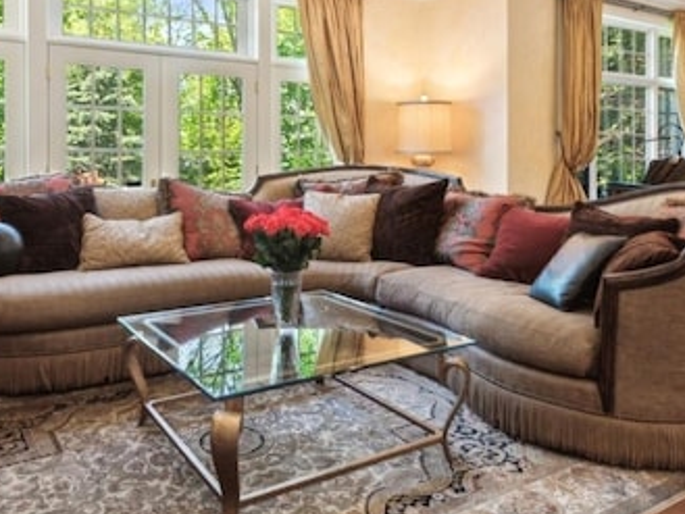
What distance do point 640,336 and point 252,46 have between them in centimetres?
381

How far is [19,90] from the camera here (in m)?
4.31

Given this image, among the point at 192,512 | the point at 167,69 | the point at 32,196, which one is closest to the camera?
the point at 192,512

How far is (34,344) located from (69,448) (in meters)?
0.67

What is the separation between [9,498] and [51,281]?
1.18 m

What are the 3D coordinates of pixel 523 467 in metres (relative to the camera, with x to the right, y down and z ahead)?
(0.62, 0.69, 2.27)

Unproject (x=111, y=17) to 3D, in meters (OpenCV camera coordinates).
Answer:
(-1.58, -1.67, 4.56)

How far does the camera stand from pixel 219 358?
221cm

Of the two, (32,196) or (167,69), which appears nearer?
(32,196)

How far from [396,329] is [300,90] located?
3252 mm

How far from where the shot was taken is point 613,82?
19.5 ft

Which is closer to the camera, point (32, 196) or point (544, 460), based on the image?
point (544, 460)

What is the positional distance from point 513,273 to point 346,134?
8.12 ft

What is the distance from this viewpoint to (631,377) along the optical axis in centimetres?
218

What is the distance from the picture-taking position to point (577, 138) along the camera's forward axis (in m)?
5.27

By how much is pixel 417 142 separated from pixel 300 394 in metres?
2.84

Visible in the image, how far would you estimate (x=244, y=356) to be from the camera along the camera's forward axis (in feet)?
7.31

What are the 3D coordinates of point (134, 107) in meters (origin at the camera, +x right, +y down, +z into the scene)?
(-1.43, -1.06, 4.65)

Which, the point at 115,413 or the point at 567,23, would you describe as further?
the point at 567,23

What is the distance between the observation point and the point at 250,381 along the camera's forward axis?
1.98m

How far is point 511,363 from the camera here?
8.15 ft

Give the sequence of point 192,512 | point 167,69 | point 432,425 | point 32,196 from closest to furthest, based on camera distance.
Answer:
point 192,512, point 432,425, point 32,196, point 167,69

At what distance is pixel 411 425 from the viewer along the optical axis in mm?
2658
